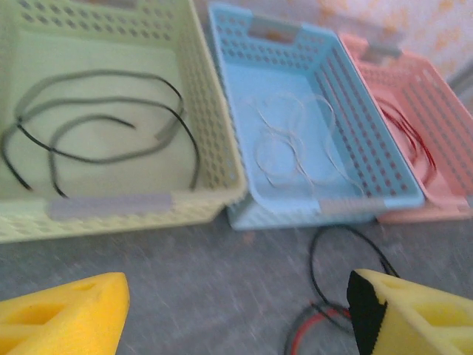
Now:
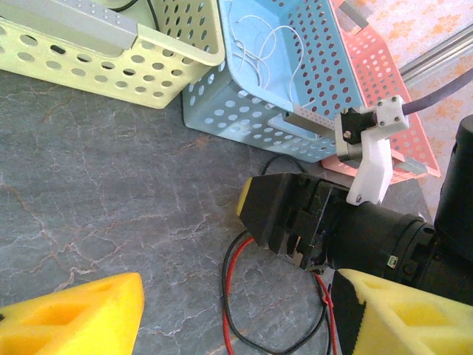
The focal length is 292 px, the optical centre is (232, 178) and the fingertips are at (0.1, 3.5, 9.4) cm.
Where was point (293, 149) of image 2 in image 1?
[339, 221]
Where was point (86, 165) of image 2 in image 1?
[158, 290]
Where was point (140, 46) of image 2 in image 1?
[177, 205]
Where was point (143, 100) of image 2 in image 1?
[193, 222]
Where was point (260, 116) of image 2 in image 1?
[293, 216]
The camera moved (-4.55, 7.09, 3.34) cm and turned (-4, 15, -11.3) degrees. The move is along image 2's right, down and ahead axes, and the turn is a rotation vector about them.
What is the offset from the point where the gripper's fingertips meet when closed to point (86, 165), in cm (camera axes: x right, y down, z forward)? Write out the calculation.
Same point in image 1: (158, 290)
Lens distortion: small
With the camera's turn undone = (158, 290) rotated by (4, -15, 11.3) degrees = (50, 253)
Disparity in y = 253 - 165 = 88 px
Pixels from centre = 253 - 178 = 75 px
Depth = (focal length * move down - pixels from centre * move ahead) / disparity = (292 * 7.09 - 75 * 3.34) / 88 = (2070.28 - 250.5) / 88 = 1819.78 / 88 = 20.7 cm
Right of the camera: about -10.5 cm
Down from the camera: about -0.9 cm
From the fingertips = (right, down, depth) - fingertips = (-10.5, -0.9, 20.7) - (0.1, 3.5, 9.4) = (-10.6, -4.4, 11.3) cm
Between the fingers? no
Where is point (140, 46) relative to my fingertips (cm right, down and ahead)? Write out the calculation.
Same point in image 1: (177, 205)
Lens distortion: small
With the camera's turn undone = (177, 205) rotated by (4, -15, 11.3) degrees = (90, 166)
Disparity in y = 166 - 46 = 120 px
Pixels from centre = 166 - 178 = -12 px
Depth = (focal length * move down - pixels from centre * move ahead) / disparity = (292 * 7.09 - (-12) * 3.34) / 120 = (2070.28 - (-40.08)) / 120 = 2110.36 / 120 = 17.6 cm
Right of the camera: about -5.7 cm
Down from the camera: about -8.0 cm
From the fingertips = (right, down, depth) - fingertips = (-5.7, -8.0, 17.6) - (0.1, 3.5, 9.4) = (-5.8, -11.5, 8.2) cm
Between the fingers? no
